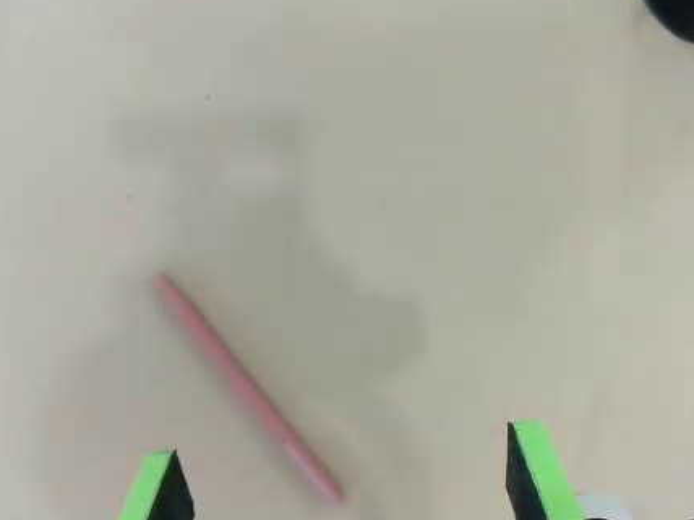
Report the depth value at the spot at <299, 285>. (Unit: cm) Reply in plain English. It's about 27.0 centimetres away.
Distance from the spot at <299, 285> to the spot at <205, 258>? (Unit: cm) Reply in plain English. Roughly 4.5 centimetres.
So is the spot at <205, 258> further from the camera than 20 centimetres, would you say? Yes.
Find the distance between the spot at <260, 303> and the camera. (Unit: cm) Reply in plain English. 26.8 centimetres or so.
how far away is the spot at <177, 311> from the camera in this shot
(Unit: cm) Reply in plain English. That's 26.0 centimetres.
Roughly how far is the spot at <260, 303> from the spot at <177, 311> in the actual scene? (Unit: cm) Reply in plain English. It's about 3.8 centimetres.
